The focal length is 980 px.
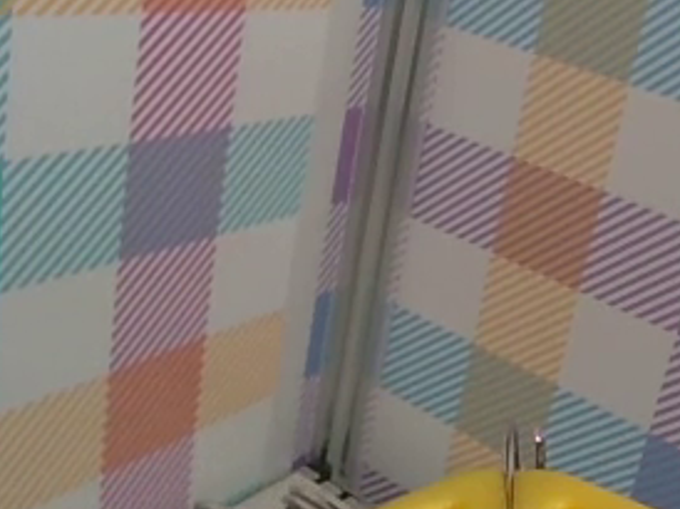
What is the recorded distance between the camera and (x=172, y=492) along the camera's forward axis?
0.852 metres

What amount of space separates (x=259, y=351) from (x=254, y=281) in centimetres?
7.1

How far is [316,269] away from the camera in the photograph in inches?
34.86

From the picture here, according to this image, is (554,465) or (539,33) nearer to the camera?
(539,33)

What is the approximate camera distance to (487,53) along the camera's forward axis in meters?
0.789

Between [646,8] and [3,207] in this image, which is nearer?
[3,207]

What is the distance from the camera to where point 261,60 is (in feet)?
2.406

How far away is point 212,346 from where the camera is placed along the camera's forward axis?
2.688ft

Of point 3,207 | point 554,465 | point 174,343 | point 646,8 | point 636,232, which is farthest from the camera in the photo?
point 554,465

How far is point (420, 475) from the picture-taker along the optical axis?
3.114 feet

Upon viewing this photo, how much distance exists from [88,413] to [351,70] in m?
0.330

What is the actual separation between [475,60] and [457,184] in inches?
4.32

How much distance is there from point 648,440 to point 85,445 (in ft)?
1.402

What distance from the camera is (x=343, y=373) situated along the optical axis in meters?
0.947

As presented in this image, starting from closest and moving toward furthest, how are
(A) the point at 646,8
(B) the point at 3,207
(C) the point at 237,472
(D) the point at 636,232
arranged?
(B) the point at 3,207
(A) the point at 646,8
(D) the point at 636,232
(C) the point at 237,472

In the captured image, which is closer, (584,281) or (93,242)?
(93,242)

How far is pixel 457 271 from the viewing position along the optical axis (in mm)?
863

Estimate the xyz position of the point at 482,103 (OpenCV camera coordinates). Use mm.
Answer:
(119, -127, 804)

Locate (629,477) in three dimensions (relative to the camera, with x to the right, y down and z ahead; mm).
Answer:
(237, 184, 793)

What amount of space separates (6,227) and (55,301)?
0.234 ft

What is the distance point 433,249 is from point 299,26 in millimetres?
242

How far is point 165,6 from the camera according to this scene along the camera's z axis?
651mm

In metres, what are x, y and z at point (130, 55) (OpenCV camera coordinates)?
(-0.133, -0.129, 0.648)
